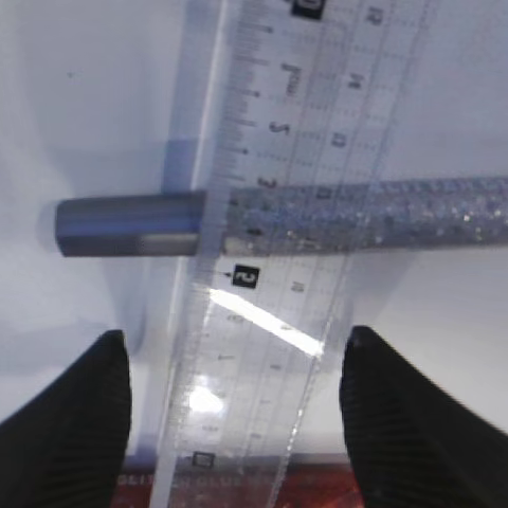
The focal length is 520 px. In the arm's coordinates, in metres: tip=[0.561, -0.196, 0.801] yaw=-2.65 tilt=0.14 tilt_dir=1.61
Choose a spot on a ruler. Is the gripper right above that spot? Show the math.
Ruler: pixel (319, 71)
Spot straight below the gripper: (233, 343)
Offset right in the image ≈ 0.014 m
Offset up in the image ≈ 0.064 m
Image right, in the arm's axes = (cos(yaw), sin(yaw)) = (cos(-2.65), sin(-2.65)) = (-0.882, -0.472)
Image up, in the arm's axes = (-sin(yaw), cos(yaw)) = (0.472, -0.882)
Move = offset right · image right + offset up · image up = 0.014 · (-0.882, -0.472) + 0.064 · (0.472, -0.882) = (0.018, -0.063) m
Target = tip + move = (0.561, -0.196) + (0.018, -0.063) = (0.579, -0.259) m
Length of the move = √(0.018² + (-0.063)²) = 0.066 m
Lined up (within 0.02 m)? 0.066 ≥ 0.02, so no
